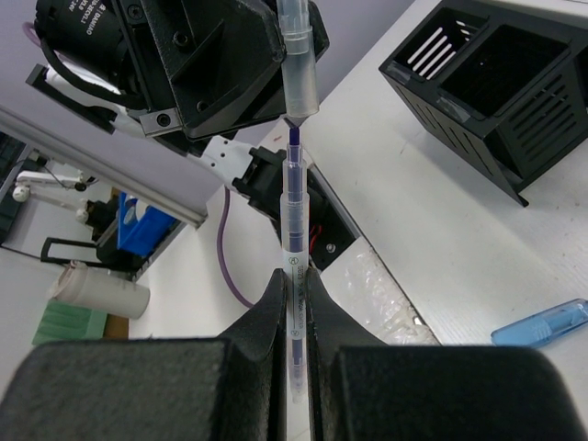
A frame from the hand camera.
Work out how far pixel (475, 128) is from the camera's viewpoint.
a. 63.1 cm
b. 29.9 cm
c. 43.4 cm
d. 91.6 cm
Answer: b
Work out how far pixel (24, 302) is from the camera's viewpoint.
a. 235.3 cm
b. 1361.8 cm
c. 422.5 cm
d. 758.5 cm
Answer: a
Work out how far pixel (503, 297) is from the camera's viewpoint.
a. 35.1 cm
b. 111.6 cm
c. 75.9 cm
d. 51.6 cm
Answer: a
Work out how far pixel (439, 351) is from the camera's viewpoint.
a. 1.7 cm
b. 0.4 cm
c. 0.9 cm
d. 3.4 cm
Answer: d
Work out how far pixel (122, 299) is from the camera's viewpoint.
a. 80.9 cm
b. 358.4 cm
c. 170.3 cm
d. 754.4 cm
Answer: a
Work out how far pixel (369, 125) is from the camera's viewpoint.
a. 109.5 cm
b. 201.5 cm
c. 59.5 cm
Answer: c
